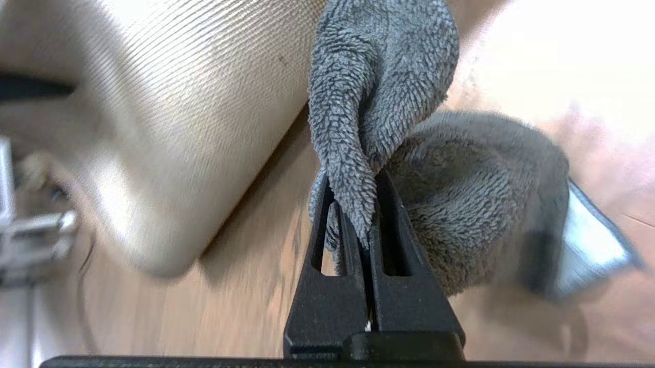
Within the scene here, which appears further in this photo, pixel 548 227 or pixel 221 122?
pixel 221 122

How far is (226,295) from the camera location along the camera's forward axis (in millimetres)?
451

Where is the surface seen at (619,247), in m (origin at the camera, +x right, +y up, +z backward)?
(0.169, -0.035, -0.192)

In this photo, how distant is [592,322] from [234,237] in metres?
0.365

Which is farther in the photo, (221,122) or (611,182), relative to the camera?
(221,122)

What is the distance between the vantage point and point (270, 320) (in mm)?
396

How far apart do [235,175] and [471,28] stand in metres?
0.238

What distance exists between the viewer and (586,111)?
0.196 meters

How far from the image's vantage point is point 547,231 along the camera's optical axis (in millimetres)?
214

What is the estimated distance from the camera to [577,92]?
198 millimetres

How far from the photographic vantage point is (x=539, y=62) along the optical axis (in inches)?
8.22

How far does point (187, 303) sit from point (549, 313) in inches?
19.19

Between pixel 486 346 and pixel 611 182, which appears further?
pixel 486 346

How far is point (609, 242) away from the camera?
0.637 ft

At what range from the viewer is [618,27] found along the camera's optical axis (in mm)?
184

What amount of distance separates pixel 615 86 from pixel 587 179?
0.055 meters

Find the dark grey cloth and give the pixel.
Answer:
(460, 204)

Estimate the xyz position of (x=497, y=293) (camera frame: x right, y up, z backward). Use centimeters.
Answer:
(12.1, -7.7, -23.9)
